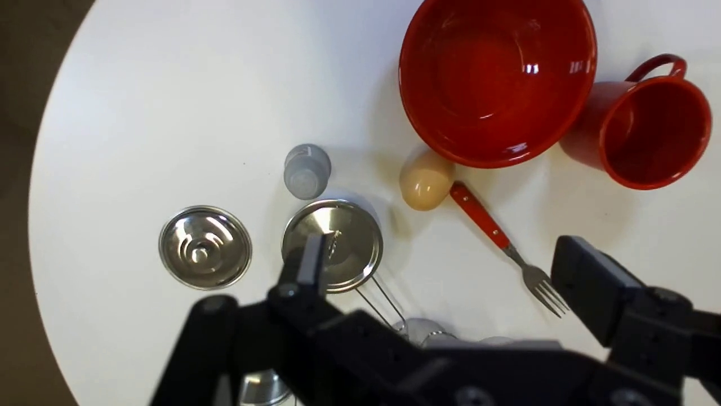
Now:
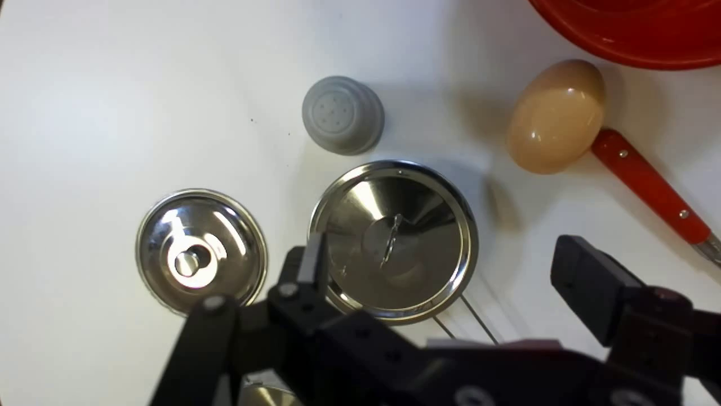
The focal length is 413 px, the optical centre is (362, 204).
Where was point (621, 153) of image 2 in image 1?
[464, 198]
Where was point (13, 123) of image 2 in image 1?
[67, 156]
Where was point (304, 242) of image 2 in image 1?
[276, 241]
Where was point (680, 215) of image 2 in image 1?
[493, 233]
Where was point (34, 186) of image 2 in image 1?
[82, 199]
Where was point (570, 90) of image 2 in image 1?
[434, 170]
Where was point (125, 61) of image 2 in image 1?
[156, 121]
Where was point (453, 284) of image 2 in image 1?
[368, 269]
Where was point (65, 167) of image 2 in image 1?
[106, 188]
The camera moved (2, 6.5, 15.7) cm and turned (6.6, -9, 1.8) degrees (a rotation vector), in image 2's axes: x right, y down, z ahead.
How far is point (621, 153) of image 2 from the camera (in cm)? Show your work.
Same point in image 1: (464, 198)
Lens distortion: small
With the camera's turn undone = (464, 198) rotated by (-6.6, 9, -1.8) degrees = (537, 242)
Shift in y = 242 − 153 = 89 px
Pixels from centre = 242 − 204 = 38 px
Depth = (focal length × move down − pixels from centre × move ahead) ÷ shift = (413 × 6.5 − 38 × 15.7) ÷ 89 = (2684.5 − 596.6) ÷ 89 = 2087.9 ÷ 89 = 23.5 cm
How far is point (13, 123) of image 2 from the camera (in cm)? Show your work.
Same point in image 1: (67, 156)
Lens distortion: small
With the camera's turn undone = (67, 156) rotated by (-6.6, 9, -1.8) degrees = (156, 213)
Shift in x = 156 − 13 = 143 px
Pixels from centre = 156 − 362 = -206 px
Depth = (focal length × move right − pixels from centre × move ahead) ÷ shift = (413 × 2 − (-206) × 15.7) ÷ 143 = (826 − (-3234.2)) ÷ 143 = 4060.2 ÷ 143 = 28.4 cm
